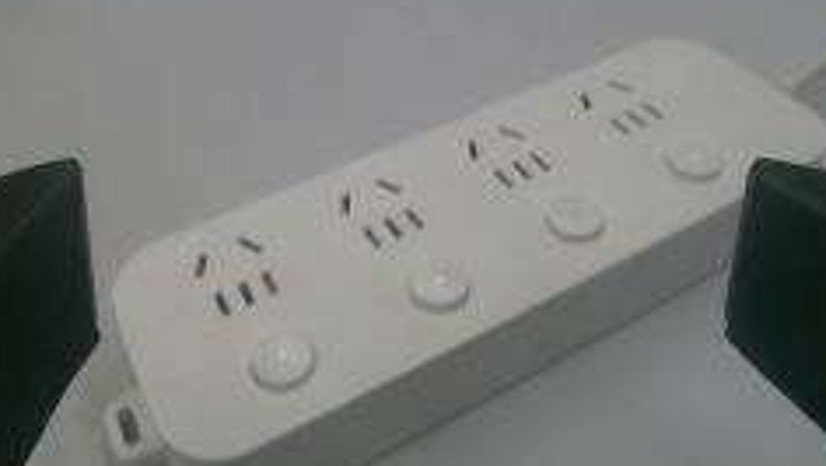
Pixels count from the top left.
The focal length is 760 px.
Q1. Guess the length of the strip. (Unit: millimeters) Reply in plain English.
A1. Lengthwise, the strip comes in at around 213 millimeters.

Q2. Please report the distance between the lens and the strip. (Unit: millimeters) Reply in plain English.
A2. The depth of the strip is 197 millimeters.

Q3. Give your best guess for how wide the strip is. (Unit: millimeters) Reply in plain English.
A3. The real-world width of the strip is close to 72 millimeters.

